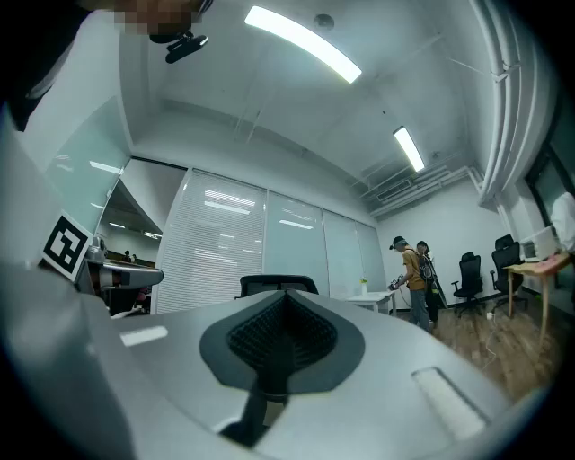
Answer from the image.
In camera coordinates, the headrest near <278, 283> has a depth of 0.45 metres.
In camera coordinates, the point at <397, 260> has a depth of 2.65 metres.
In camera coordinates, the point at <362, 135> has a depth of 1.93 metres.
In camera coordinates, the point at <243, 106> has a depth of 1.52 metres.
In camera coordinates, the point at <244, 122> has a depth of 1.84 metres.
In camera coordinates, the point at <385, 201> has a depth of 2.84 metres.
